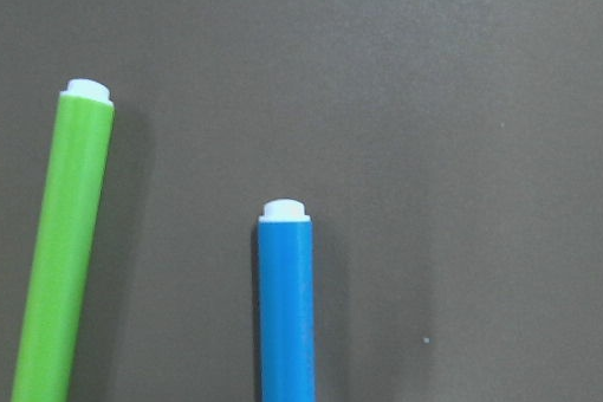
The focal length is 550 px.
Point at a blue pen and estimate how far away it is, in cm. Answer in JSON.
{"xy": [285, 227], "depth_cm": 15.6}
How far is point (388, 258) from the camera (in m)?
0.168
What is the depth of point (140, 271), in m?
0.167
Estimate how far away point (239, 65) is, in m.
0.169
